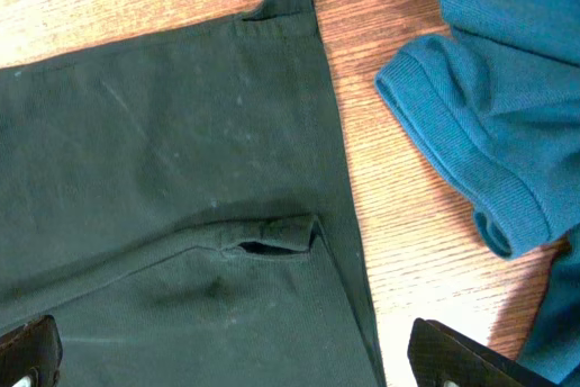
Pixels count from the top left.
<question>What's the forward offset of the side slit at <273, 239> from the fingertips along the tool axis? [inches]</question>
<answer>about 3.6 inches</answer>
<question>How far left/right must the TCP travel to sit in line with the side slit at <273, 239>? [inches]</question>
<answer>right 0.6 inches</answer>
